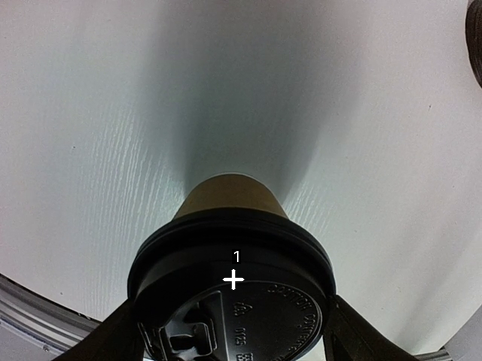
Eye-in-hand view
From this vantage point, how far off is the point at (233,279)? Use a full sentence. The estimated depth of the point at (233,279) from the camera is 74 mm.
